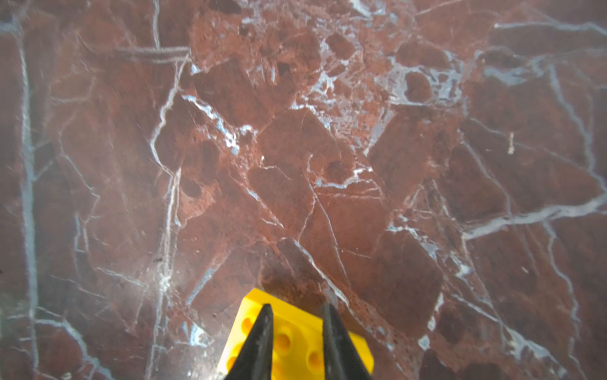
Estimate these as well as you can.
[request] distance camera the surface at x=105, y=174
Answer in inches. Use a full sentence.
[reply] The surface at x=105, y=174 lies at roughly 5.5 inches from the camera.
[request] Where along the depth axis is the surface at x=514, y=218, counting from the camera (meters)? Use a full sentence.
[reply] From the viewpoint of this photo, the surface at x=514, y=218 is 0.114 meters away.
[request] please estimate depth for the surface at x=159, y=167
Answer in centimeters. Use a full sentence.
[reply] From where the picture was taken, the surface at x=159, y=167 is about 13.7 centimeters away.
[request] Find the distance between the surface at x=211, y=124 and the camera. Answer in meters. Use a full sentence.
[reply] The surface at x=211, y=124 sits 0.139 meters from the camera.
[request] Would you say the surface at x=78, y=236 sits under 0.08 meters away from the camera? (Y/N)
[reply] N
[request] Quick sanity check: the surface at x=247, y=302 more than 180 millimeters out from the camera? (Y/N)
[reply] N
